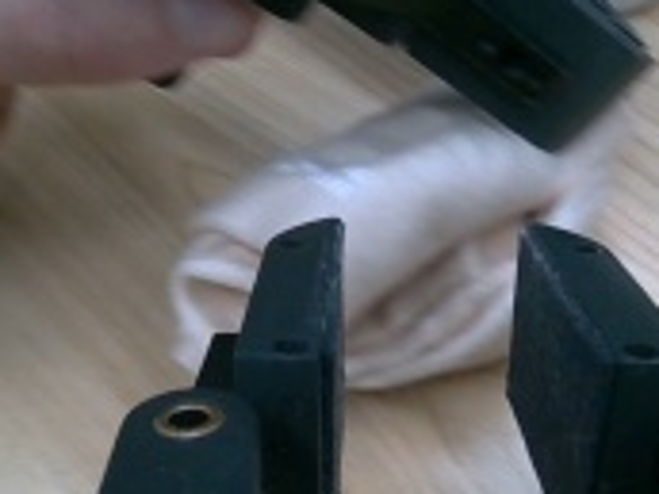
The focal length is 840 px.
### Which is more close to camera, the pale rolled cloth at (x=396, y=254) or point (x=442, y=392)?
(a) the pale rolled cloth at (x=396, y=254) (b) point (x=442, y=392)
(a) the pale rolled cloth at (x=396, y=254)

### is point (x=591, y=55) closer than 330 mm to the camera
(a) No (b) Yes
(b) Yes

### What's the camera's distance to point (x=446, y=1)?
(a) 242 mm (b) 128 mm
(b) 128 mm

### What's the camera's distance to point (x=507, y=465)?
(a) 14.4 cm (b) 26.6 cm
(a) 14.4 cm

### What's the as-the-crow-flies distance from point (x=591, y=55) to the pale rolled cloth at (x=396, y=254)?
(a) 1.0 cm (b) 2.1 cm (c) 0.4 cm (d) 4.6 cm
(d) 4.6 cm

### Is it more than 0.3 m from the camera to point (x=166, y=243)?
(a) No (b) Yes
(a) No

